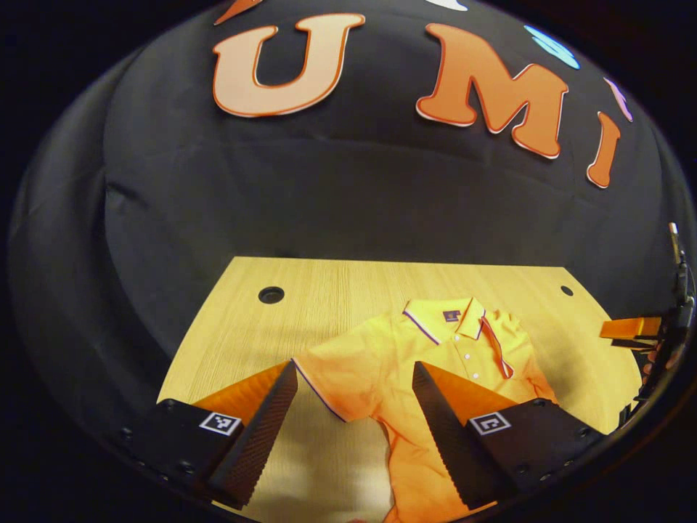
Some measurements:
Which of the orange shirt located at (398,363) and pixel (237,216) is at the greater distance from the camera? Reply in plain English.
Answer: Looks like pixel (237,216).
is the camera less than 50 inches away from pixel (545,277)
(Y/N)
Answer: Y
Please report the distance between the lens and pixel (503,290). In inches, please. Reply in plain English.
Answer: 19.3 inches.
Is pixel (168,256) less than 30 inches away from where the picture was taken? (Y/N)
Answer: Y
Please tell me whether pixel (536,257) or pixel (196,382) is farther from the camera. Reply in plain English.
Answer: Pixel (536,257) is farther.
I'd like the distance from the camera to pixel (415,178). In inches, please. Reply in plain English.
Answer: Around 16.5 inches.
What is the direct line distance between pixel (196,382) and the orange shirt located at (398,363) in inches? Reply in plain English.
Answer: They're about 12.3 inches apart.
